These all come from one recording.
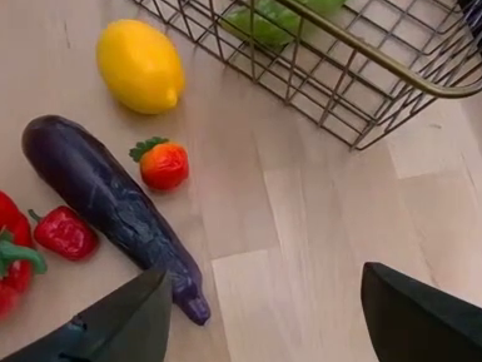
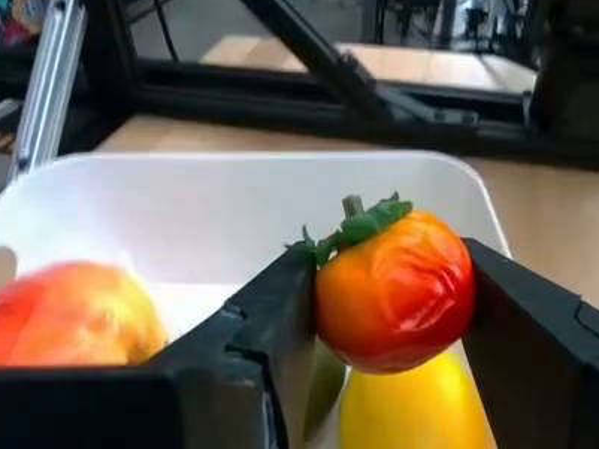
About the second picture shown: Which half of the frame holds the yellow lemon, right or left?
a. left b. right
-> b
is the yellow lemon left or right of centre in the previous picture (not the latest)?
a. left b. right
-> a
